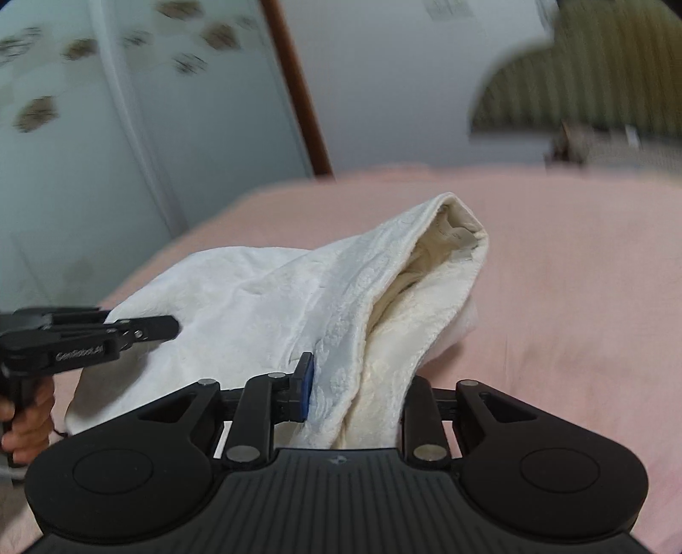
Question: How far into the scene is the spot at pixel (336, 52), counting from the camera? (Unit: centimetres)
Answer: Close to 122.8 centimetres.

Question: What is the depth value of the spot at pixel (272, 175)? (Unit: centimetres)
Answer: It's roughly 131.7 centimetres from the lens.

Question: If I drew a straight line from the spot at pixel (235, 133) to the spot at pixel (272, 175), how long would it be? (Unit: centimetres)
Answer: Close to 26.7 centimetres.

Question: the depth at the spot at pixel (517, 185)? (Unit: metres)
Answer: Roughly 0.429 metres from the viewpoint.

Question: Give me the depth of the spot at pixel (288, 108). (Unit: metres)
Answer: Depth: 1.358 metres.

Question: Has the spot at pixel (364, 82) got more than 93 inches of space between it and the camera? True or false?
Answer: false

